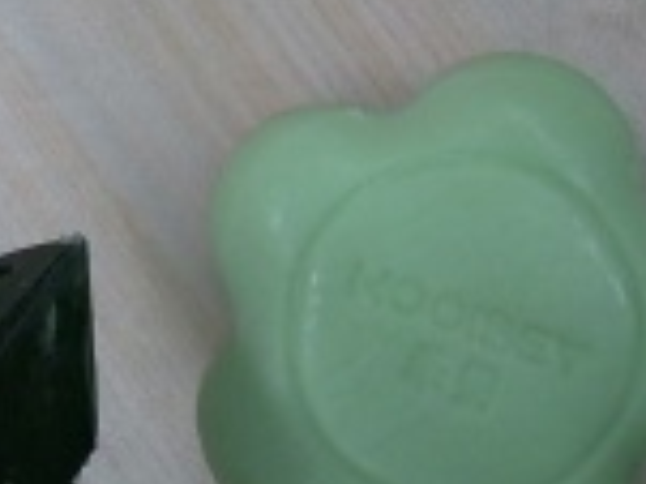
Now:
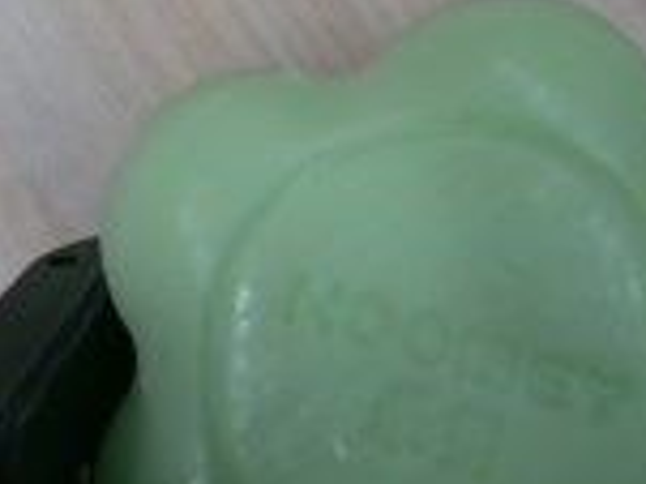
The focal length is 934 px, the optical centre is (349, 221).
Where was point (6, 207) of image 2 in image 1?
[100, 226]
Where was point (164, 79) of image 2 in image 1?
[228, 115]
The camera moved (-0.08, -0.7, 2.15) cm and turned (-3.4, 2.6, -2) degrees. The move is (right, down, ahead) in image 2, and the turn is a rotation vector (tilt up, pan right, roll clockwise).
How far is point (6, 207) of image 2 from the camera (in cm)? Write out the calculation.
Match in image 1: (100, 226)
Lens distortion: small
With the camera's turn undone = (100, 226) rotated by (3.4, -2.6, 2) degrees = (54, 161)
Disparity in x = 54 - 6 = 48 px
Pixels from centre = 54 - 349 = -295 px
Depth = (focal length * move right - pixels from centre * move ahead) / disparity = (934 * (-0.08) - (-295) * 2.15) / 48 = (-74.72 - (-634.25)) / 48 = 559.53 / 48 = 11.7 cm
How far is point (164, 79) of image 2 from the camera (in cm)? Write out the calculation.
Match in image 1: (228, 115)
Lens distortion: small
With the camera's turn undone = (228, 115) rotated by (3.4, -2.6, 2) degrees = (188, 52)
Disparity in y = 52 - 79 = -27 px
Pixels from centre = 52 - 221 = -169 px
Depth = (focal length * move down - pixels from centre * move ahead) / disparity = (934 * (-0.7) - (-169) * 2.15) / (-27) = (-653.8 - (-363.35)) / (-27) = -290.45 / (-27) = 10.8 cm
